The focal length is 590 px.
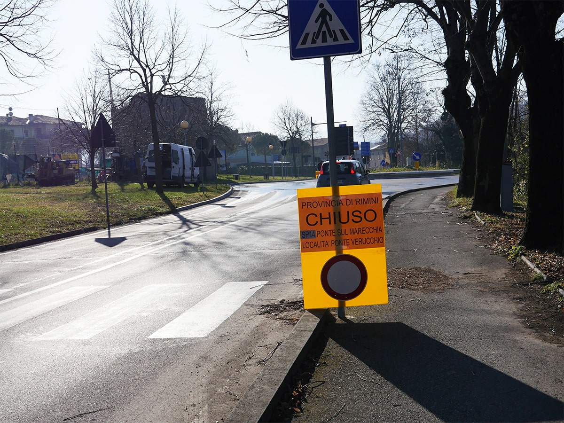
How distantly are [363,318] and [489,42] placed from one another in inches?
511

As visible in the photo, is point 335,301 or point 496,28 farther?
point 496,28

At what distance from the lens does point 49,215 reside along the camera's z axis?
18.5 meters

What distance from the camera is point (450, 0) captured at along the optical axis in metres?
13.4

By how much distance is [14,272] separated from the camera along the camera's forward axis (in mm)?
9961

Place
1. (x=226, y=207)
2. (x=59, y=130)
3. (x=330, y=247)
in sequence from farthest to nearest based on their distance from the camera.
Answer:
(x=59, y=130) > (x=226, y=207) > (x=330, y=247)

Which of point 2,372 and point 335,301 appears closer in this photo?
point 2,372

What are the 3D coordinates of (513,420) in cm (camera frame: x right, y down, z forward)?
(134, 121, 342)

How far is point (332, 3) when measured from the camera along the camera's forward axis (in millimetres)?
5348

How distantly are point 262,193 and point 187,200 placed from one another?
6010 millimetres

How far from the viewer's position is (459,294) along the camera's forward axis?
675 cm

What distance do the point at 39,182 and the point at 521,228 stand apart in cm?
3782

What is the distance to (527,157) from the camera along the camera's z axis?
15.8m

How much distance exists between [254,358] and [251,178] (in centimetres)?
5477

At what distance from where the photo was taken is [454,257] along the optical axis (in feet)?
30.5

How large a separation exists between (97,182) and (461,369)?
47958 millimetres

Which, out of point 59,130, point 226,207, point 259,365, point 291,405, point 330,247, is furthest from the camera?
point 59,130

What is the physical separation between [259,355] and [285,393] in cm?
97

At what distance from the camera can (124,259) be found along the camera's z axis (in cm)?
1091

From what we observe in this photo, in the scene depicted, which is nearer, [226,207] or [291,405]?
[291,405]

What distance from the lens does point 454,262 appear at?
29.0ft

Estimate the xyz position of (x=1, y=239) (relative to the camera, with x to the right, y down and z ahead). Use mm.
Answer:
(-6772, 676, 14266)

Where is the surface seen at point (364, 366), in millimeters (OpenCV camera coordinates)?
(612, 1160, 4410)
